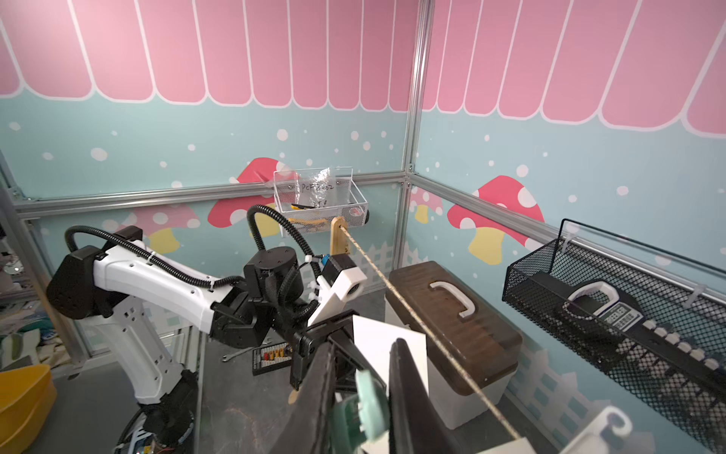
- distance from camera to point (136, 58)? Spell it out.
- fifty-four centimetres
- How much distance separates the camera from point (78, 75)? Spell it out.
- fifty-one centimetres
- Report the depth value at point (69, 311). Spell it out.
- thirty-eight centimetres
